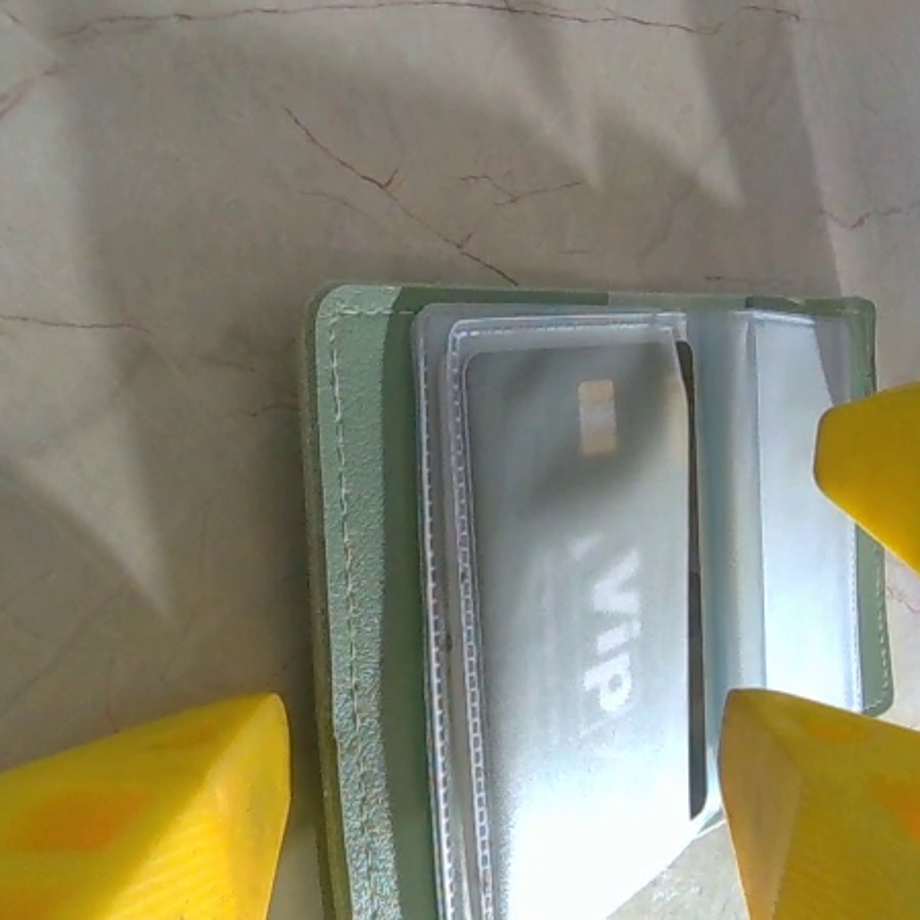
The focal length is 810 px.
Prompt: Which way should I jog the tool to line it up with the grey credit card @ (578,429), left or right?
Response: Right, no doubt.

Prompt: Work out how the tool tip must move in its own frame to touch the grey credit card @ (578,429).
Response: Move 1.1 cm right, 2.1 cm up and 3.8 cm forward.

